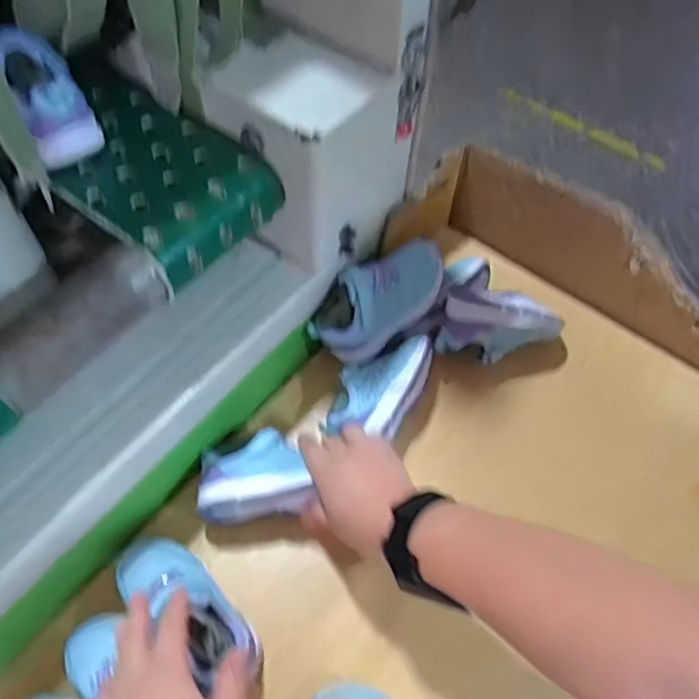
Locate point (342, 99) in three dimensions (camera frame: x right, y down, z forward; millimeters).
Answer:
(-6, -201, 482)

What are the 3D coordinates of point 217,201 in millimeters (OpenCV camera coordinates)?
(-108, -121, 491)

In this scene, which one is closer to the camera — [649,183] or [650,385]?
[650,385]

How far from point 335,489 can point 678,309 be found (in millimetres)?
449

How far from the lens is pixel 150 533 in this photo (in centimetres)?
59.3

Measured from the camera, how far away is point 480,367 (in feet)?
2.25

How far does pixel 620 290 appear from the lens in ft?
2.29

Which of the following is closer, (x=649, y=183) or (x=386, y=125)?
(x=386, y=125)

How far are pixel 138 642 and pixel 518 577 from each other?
0.861ft

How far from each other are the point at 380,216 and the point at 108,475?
0.37 metres

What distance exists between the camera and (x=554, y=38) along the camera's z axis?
203.0 centimetres

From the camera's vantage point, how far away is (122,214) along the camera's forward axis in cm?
47.8

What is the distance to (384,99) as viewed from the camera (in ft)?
1.68

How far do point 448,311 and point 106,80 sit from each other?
15.83 inches

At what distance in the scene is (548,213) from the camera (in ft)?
2.30

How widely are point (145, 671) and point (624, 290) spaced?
613 millimetres

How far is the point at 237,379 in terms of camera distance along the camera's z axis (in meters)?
0.60

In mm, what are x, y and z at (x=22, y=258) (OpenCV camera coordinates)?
(-274, -76, 503)

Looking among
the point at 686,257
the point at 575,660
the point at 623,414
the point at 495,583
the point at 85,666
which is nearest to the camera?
the point at 575,660

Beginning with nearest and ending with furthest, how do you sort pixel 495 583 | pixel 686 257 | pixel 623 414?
pixel 495 583 → pixel 623 414 → pixel 686 257

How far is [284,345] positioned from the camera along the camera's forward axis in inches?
24.98

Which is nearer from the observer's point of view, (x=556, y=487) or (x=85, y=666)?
(x=85, y=666)

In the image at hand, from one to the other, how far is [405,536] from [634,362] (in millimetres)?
415
